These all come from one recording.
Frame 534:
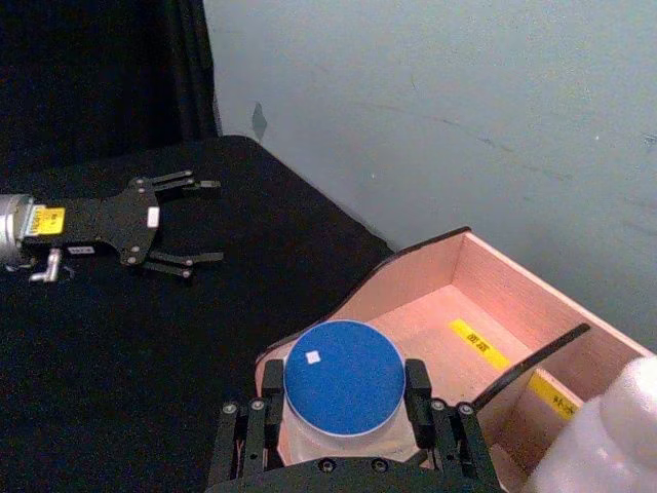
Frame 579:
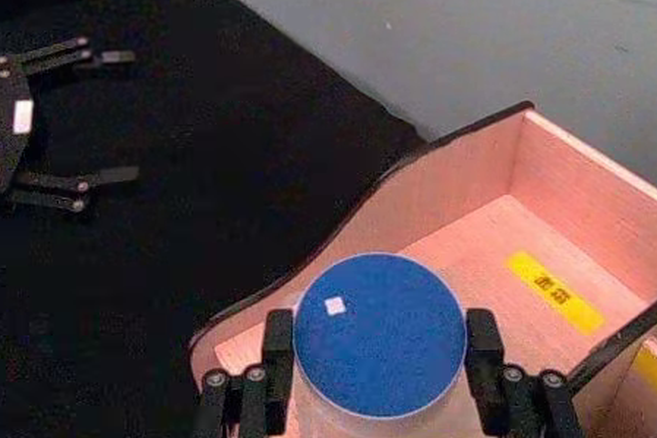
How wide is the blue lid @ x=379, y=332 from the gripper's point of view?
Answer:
4.5 cm wide.
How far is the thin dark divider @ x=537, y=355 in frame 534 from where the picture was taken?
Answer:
I'd say 22.9 cm.
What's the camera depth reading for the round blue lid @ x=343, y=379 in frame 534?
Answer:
Looks like 15.1 cm.
